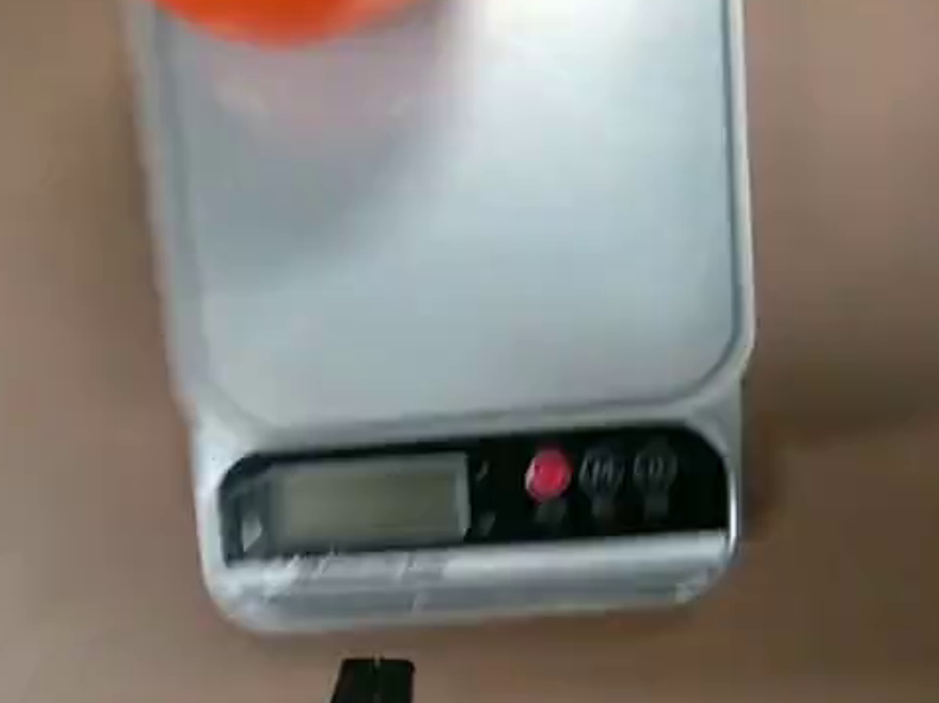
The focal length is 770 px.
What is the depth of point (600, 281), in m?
0.187
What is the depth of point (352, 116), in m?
0.183
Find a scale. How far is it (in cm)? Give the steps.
Location: (452, 244)
Endpoints: (168, 315), (750, 276)
Span in the image = sqrt((750 - 168)**2 + (315 - 276)**2) = 583 px
True span ~ 14.3 cm
Distance = focal length * true span / span in the image = 770 * 14.3 / 583 = 18.9 cm
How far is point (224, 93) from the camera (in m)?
0.181
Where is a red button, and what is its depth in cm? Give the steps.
Location: (549, 472)
Endpoints: (549, 450), (549, 499)
Span in the image = 499 - 450 = 49 px
True span ~ 1.4 cm
Distance = focal length * true span / span in the image = 770 * 1.4 / 49 = 22.0 cm
